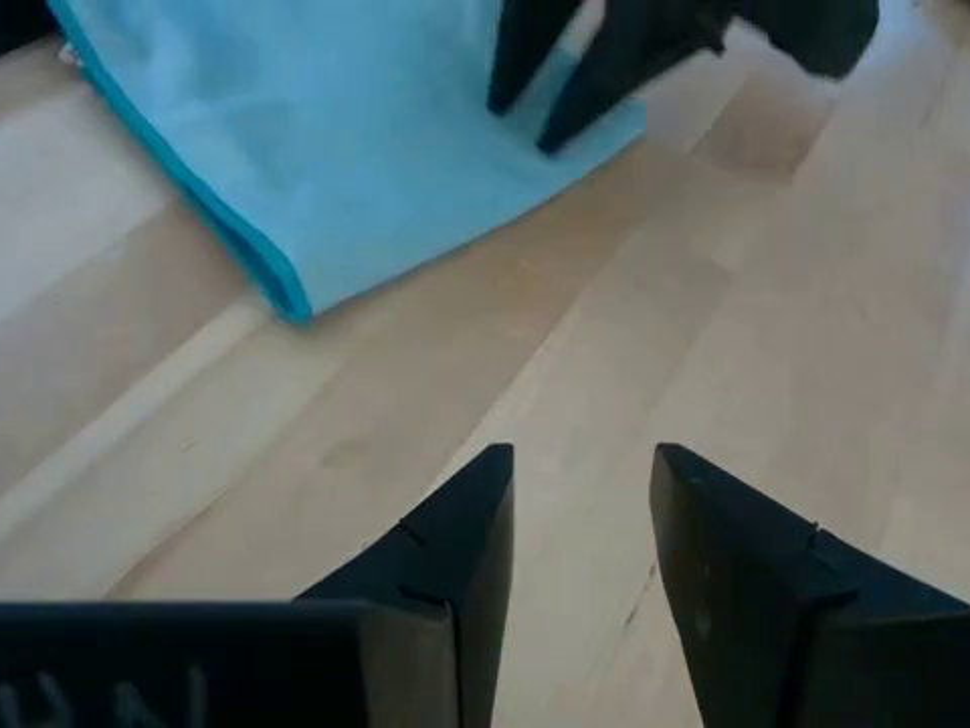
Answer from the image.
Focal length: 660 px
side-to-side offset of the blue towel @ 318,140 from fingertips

92 millimeters to the left

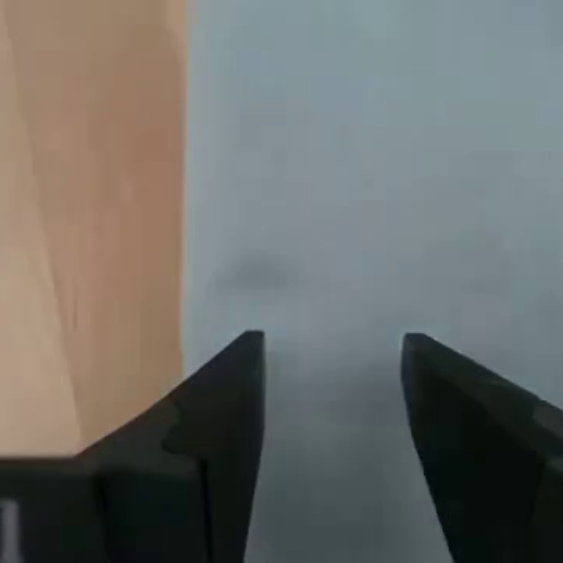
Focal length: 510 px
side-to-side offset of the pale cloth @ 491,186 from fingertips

39 millimeters to the right

